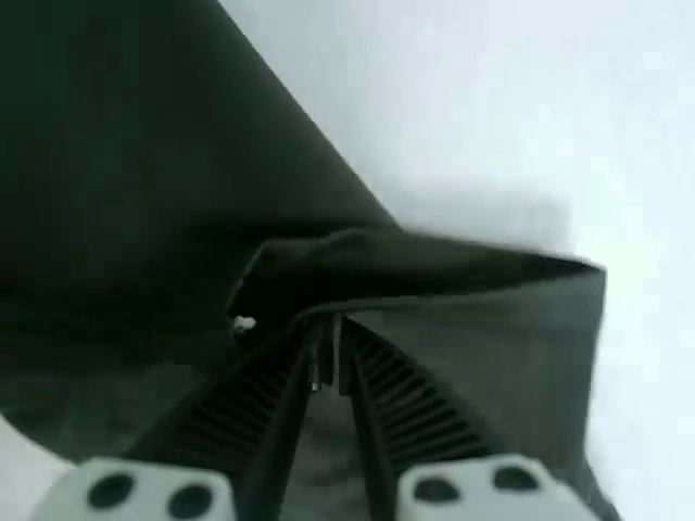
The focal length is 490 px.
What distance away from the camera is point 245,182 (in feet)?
0.428

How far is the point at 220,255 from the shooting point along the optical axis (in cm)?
13.5

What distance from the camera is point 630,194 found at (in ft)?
0.465

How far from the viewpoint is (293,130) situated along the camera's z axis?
0.129 metres

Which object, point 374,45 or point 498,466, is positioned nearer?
point 498,466

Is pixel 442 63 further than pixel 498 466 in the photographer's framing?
Yes

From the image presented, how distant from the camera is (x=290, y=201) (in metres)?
0.132

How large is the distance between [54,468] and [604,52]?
0.203 m

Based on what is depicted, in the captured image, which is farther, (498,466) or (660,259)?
(660,259)

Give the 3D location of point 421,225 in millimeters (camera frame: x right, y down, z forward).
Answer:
(18, -10, 141)

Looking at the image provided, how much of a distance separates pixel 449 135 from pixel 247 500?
103 millimetres

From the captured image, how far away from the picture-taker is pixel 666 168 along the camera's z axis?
0.140 meters

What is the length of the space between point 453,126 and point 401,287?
0.154ft

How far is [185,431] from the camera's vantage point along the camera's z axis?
3.41 inches

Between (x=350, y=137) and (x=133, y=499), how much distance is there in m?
0.099

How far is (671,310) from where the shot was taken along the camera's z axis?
0.150m

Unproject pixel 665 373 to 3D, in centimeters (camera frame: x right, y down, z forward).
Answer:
(9.7, 3.6, 15.5)

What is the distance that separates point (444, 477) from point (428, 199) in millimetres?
82

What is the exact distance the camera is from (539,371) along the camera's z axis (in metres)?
0.152

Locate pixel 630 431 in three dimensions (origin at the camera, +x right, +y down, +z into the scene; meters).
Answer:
(0.088, 0.055, 0.160)
